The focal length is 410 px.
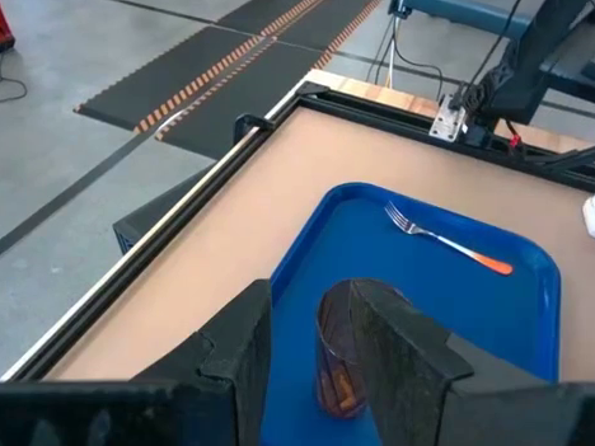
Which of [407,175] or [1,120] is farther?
[1,120]

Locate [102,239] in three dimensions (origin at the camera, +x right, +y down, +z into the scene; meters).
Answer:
(-0.821, 0.069, 1.680)

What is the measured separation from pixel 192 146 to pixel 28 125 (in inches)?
37.66

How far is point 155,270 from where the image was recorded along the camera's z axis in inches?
23.68

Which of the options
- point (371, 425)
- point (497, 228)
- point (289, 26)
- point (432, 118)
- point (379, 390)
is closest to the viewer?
point (379, 390)

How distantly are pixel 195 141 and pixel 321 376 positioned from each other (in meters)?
1.983

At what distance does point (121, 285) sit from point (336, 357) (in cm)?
34.7

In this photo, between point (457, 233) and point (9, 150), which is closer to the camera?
point (457, 233)

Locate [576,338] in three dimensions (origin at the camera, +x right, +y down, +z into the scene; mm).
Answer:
(391, 163, 594)

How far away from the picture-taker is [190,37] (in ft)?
10.375

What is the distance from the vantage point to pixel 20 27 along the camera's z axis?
308.6 cm

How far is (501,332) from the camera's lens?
585 mm

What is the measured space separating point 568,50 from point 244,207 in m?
1.031

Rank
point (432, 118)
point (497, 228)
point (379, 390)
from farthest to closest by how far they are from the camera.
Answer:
1. point (432, 118)
2. point (497, 228)
3. point (379, 390)

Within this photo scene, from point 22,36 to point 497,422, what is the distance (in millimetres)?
3894

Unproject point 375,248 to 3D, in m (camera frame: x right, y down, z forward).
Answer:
(0.127, 0.041, 0.681)

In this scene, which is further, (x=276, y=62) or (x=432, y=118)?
(x=276, y=62)

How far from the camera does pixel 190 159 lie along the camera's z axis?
2.098 meters

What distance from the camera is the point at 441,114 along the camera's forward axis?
3.087 ft

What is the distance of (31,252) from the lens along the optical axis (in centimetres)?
160.3

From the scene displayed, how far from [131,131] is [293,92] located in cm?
153.1

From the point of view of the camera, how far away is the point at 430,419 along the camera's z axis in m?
0.064

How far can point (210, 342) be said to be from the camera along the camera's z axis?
70 millimetres
